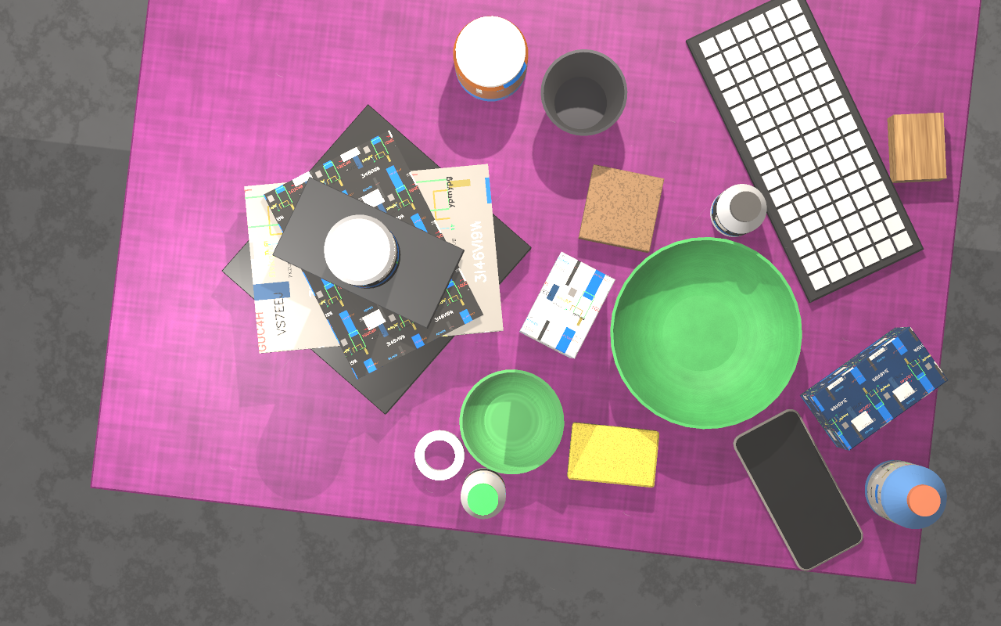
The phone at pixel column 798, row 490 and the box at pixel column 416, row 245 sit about 0.47 m from each other.
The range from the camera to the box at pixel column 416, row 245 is 2.06 m.
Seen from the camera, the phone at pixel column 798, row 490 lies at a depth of 2.15 m.
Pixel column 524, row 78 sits 2.15 m from the camera.
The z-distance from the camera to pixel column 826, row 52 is 2.15 m.
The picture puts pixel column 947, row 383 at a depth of 2.96 m.
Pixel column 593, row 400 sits 2.16 m from the camera.
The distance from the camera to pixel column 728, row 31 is 2.15 m.
